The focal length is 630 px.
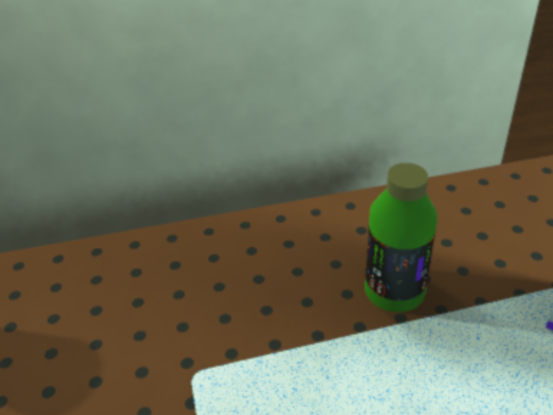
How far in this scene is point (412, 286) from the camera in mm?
522

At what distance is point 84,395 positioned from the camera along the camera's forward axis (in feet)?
1.637

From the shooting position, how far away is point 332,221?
62.7 centimetres

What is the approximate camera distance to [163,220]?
953 mm

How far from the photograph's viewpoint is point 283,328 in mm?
536

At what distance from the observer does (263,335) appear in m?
0.532

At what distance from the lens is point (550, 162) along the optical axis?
26.69 inches

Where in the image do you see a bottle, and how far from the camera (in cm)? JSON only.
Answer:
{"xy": [401, 240], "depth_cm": 48.5}
